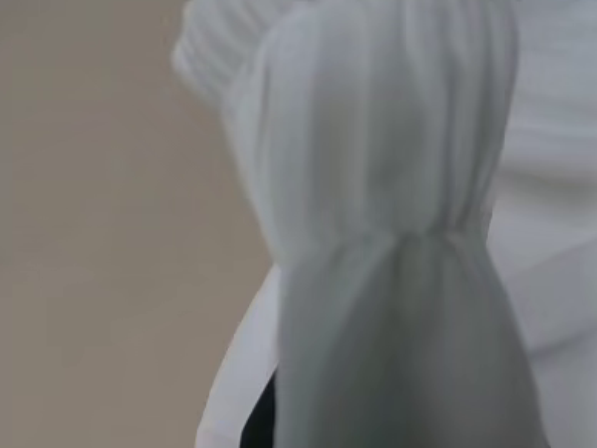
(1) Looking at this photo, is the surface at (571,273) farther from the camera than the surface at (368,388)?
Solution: yes
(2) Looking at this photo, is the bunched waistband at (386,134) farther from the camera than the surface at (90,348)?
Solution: no
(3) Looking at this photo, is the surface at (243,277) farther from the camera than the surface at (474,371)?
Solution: yes
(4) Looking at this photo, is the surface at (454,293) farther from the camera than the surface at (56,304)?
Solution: no
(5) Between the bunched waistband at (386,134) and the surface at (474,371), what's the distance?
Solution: 3.9 cm
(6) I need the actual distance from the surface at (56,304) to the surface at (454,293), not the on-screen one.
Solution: 23.7 cm
